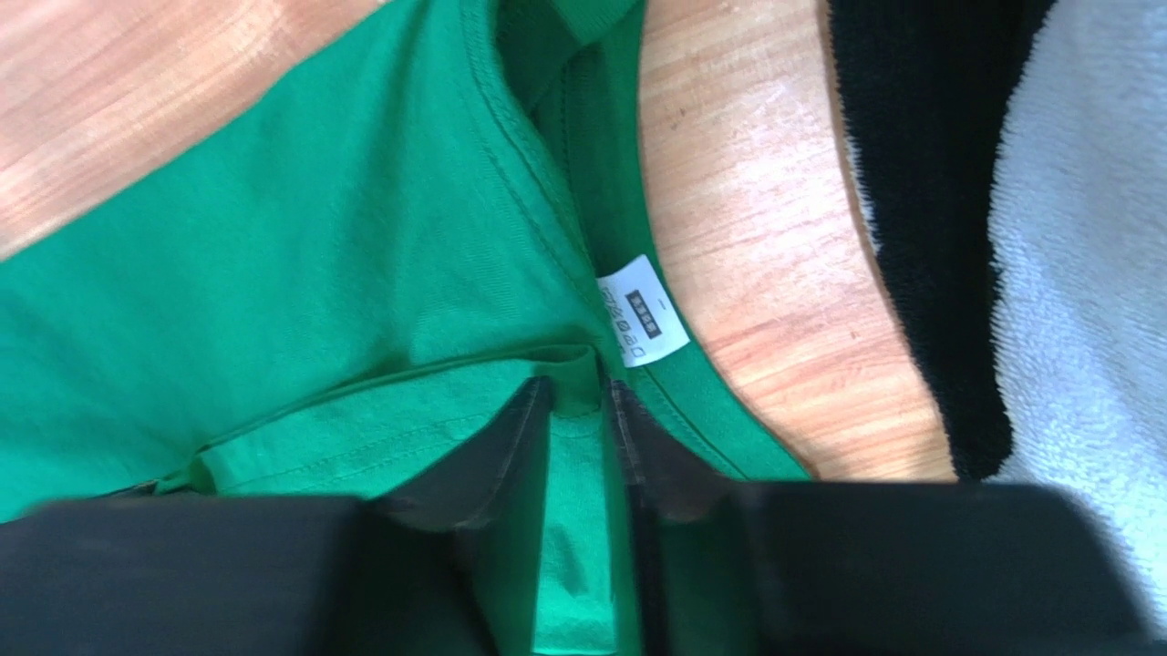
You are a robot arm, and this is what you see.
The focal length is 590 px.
depth order the collar at pixel <525, 158> vs the white label at pixel <644, 312> - farther: The white label.
estimated width of the white label at pixel <644, 312>: 0.7 inches.
